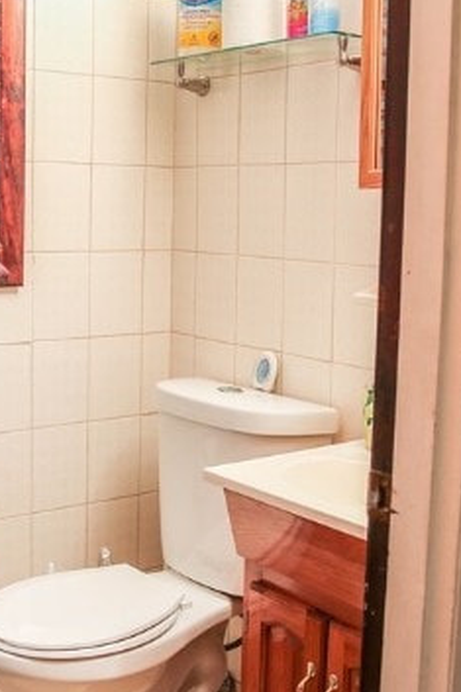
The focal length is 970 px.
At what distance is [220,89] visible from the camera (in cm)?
232

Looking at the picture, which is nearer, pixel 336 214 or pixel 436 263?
pixel 436 263

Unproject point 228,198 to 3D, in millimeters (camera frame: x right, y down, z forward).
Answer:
(-6, -355, 2340)

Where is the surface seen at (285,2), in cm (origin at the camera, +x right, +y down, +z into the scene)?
(11, -73, 206)

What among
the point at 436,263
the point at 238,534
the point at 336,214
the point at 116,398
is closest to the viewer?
the point at 436,263

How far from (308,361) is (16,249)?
723 millimetres

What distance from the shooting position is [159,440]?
7.62 feet

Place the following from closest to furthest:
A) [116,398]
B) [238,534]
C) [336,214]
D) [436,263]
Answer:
[436,263] → [238,534] → [336,214] → [116,398]

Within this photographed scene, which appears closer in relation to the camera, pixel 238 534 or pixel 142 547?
pixel 238 534

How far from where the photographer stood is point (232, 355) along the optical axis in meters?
2.36

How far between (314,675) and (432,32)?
1149mm

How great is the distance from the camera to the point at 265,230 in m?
2.25

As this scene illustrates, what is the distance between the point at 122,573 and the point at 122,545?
0.41 meters

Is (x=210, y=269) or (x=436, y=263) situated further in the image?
(x=210, y=269)

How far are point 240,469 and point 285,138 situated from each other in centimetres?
81

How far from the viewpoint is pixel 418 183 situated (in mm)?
895

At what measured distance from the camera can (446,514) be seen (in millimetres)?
898

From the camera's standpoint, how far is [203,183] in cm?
241

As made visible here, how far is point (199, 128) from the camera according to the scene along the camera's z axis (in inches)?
94.8

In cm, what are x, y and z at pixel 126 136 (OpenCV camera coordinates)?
(-26, -53, 240)

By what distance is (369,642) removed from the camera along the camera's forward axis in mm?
979

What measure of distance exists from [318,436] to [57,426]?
682mm

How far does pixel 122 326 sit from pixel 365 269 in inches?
27.7
